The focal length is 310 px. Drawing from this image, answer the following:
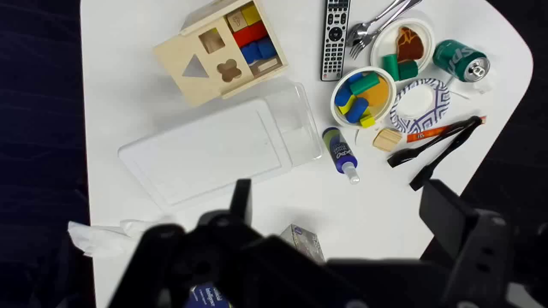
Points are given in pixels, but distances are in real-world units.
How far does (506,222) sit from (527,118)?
2220 mm

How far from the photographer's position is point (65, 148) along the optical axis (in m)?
1.648

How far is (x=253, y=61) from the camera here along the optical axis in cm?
62.9

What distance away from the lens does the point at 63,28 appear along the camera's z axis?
135.3cm

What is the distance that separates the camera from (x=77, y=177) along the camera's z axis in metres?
1.747

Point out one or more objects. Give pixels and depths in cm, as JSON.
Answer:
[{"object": "tissue box", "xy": [301, 241], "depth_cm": 95.9}, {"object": "remote", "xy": [335, 41], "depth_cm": 67.6}, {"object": "wooden shape box", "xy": [231, 55], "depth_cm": 55.2}, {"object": "spray bottle", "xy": [338, 150], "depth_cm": 74.4}]

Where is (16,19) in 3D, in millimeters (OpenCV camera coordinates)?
(-1083, -569, 1313)

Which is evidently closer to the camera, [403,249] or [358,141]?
[358,141]

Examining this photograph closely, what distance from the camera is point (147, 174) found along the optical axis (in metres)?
0.682

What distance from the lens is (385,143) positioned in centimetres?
87.5

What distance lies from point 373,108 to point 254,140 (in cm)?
30.7

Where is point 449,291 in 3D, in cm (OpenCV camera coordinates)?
(4.1, 3.2, 7.4)

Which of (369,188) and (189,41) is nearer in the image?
(189,41)

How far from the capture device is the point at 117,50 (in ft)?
2.149

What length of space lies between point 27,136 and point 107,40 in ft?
4.342

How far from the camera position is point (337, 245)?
1102 mm

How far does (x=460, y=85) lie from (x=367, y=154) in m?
0.288

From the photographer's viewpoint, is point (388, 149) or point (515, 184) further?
point (515, 184)
